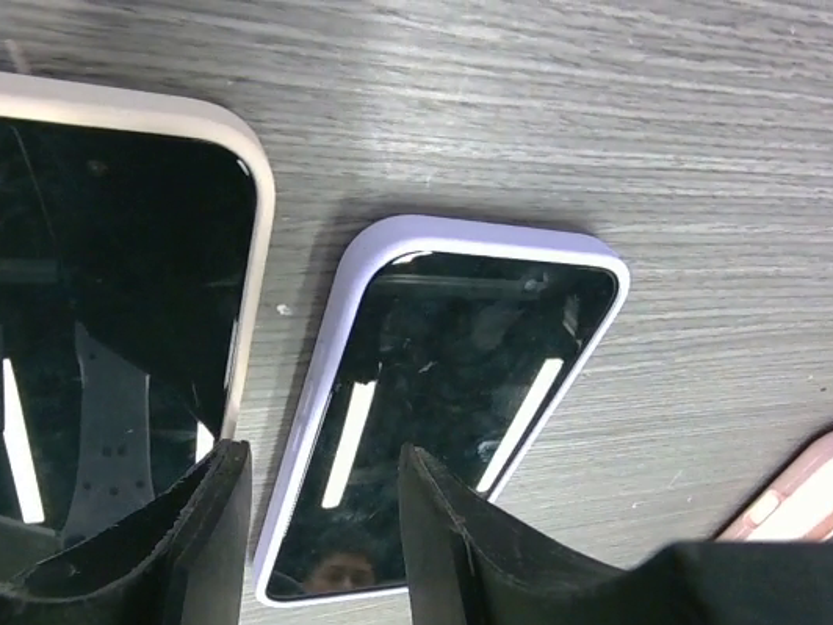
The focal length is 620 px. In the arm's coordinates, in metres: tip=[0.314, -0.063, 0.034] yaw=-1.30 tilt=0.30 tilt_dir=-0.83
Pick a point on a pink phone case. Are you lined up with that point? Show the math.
Pink phone case: at (797, 497)
Where the gripper would land: (312, 420)
Offset right in the image: about 0.255 m
Offset up in the image: about -0.137 m
Image right, in the arm's axes = (cos(yaw), sin(yaw)) = (cos(-1.30), sin(-1.30)) = (0.267, -0.964)
Image up, in the arm's axes = (-sin(yaw), cos(yaw)) = (0.964, 0.267)
Move = offset right * image right + offset up * image up = 0.255 * (0.267, -0.964) + (-0.137) * (0.964, 0.267) = (-0.064, -0.282) m
Target = tip + move = (0.314, -0.063) + (-0.064, -0.282) = (0.250, -0.345) m
Length of the move = sqrt((-0.064)^2 + (-0.282)^2) = 0.289 m
Lined up (within 0.02 m)? 0.289 >= 0.02, so no
